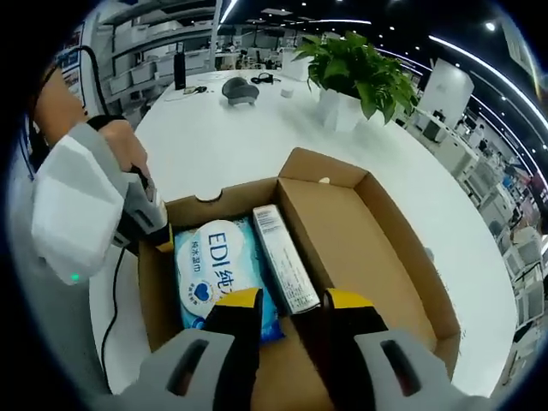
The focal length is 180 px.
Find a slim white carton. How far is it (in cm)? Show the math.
Location: (282, 257)
Edge pixels: (268, 265), (297, 252)
Span in the image = sqrt((297 - 268)^2 + (265 - 252)^2) = 32 px
Real span ≈ 2.9 cm
Distance from the camera = focal length * real span / span in the image = 180 * 2.9 / 32 = 16.3 cm
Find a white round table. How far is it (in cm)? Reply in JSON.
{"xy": [223, 137], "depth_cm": 38.9}
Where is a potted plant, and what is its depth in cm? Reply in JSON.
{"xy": [355, 73], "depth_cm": 33.4}
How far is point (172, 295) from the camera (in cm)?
14.8
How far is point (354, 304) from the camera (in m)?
0.081
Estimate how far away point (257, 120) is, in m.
0.469
